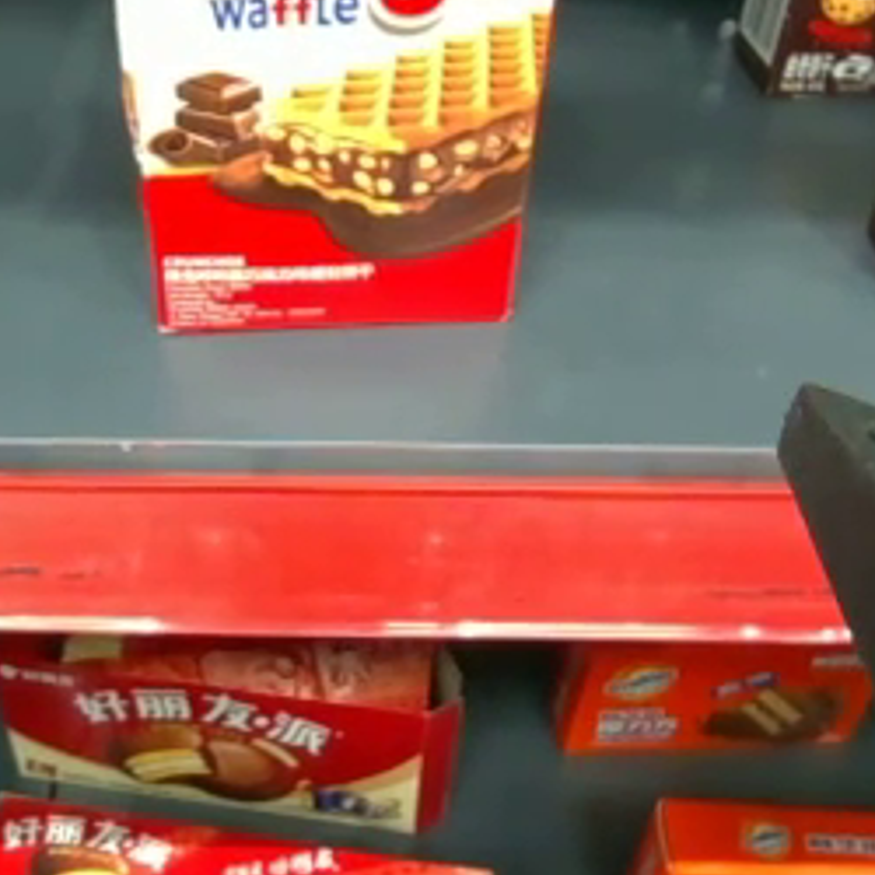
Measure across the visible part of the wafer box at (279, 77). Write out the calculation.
Actual size ≈ 10.9 cm
Edges: (124, 77), (544, 77)
Size in the image = 544 - 124 = 420 px
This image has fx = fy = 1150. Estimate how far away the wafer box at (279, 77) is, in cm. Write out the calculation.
Distance from the camera = focal length × actual size / size in the image = 1150 × 10.9 / 420 = 29.8 cm
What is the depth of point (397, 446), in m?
0.30
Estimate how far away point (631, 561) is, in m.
0.29
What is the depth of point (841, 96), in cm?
43.6
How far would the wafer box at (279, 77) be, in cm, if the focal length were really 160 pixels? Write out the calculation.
Distance from the camera = focal length × actual size / size in the image = 160 × 10.9 / 420 = 4.2 cm
